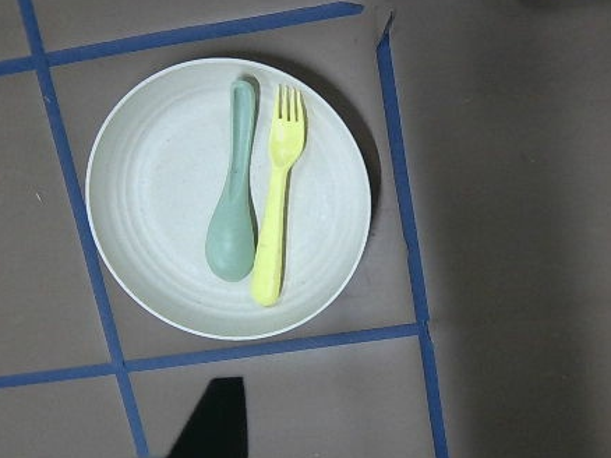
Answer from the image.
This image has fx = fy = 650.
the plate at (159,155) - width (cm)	20.1
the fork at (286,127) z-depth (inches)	17.6
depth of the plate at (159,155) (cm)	47.1
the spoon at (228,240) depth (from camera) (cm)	46.9
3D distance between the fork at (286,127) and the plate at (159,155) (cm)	10.0
